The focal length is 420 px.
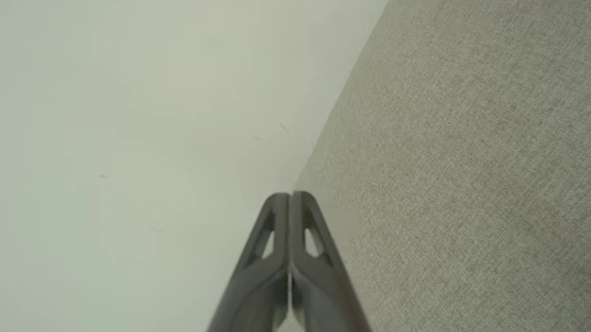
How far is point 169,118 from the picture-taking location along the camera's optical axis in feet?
1.773

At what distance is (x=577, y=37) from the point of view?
19.5 centimetres

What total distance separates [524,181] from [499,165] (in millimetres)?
20

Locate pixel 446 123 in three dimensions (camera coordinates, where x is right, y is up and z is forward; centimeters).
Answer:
(9.8, 2.7, 26.7)

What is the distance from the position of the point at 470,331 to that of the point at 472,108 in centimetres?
13.1

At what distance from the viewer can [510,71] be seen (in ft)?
0.752

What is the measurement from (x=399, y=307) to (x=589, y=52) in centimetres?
16.6

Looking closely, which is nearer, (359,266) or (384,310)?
(384,310)

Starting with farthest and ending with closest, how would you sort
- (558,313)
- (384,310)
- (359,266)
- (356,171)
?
(356,171), (359,266), (384,310), (558,313)

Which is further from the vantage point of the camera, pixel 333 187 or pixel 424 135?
pixel 333 187

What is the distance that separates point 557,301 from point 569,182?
1.99 inches

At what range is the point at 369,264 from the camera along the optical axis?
0.966 ft

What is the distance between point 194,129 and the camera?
553mm

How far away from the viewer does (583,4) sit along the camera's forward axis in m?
0.198

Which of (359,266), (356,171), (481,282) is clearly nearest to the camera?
(481,282)

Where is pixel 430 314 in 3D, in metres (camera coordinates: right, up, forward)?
(0.074, -0.081, 0.217)

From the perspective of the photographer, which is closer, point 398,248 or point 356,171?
point 398,248

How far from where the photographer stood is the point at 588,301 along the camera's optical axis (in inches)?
5.84

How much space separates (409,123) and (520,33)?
101 mm

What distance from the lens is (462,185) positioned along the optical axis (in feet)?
0.759

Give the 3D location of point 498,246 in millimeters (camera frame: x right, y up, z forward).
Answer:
(98, -39, 193)

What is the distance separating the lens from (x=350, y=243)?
331 mm

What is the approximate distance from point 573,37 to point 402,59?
17.7 cm
